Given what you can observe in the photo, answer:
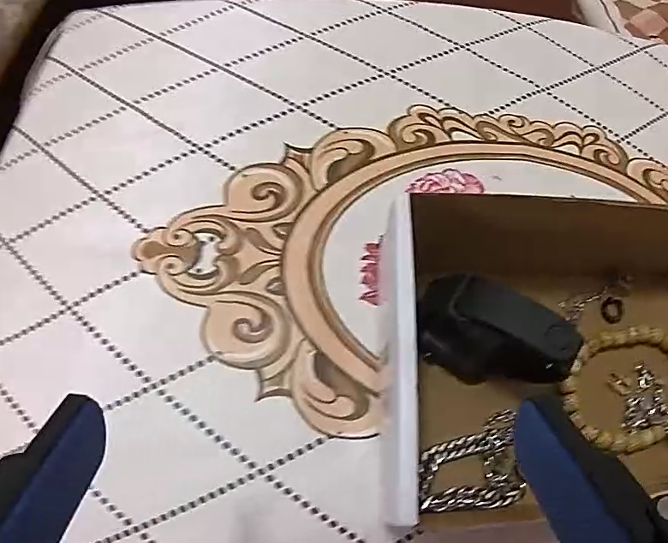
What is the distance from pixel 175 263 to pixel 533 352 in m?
0.172

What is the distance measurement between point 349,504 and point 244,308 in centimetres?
10.3

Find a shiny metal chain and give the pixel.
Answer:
[469, 468]

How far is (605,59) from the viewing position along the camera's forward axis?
1.106 feet

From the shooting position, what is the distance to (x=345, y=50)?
0.324 metres

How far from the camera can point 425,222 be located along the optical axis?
0.683 ft

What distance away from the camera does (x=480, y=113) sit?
12.00 inches

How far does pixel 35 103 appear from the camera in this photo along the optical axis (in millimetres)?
300

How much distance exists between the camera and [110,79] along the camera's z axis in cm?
31.0

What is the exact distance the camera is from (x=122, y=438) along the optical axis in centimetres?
21.8

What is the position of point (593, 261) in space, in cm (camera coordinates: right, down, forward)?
(13.0, -0.4, 24.0)

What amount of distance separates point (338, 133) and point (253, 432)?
0.560ft

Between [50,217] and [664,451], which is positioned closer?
[664,451]

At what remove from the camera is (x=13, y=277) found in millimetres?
247

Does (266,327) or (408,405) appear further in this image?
(266,327)

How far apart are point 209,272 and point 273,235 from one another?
37 millimetres

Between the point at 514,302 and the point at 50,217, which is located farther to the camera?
the point at 50,217

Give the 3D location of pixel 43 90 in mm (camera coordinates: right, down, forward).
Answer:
(-199, -123, 305)

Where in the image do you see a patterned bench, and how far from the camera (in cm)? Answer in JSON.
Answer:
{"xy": [174, 523], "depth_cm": 20.3}
